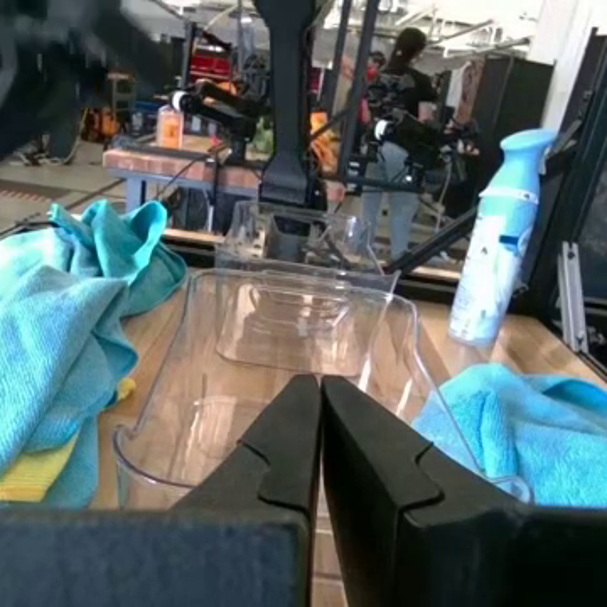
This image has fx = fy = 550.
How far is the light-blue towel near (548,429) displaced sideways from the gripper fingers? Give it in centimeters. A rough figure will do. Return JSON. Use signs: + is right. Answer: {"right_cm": 17}
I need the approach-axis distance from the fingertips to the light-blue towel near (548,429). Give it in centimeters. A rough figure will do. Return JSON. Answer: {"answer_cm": 21}
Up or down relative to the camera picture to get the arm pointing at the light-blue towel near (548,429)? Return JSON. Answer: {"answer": "down"}
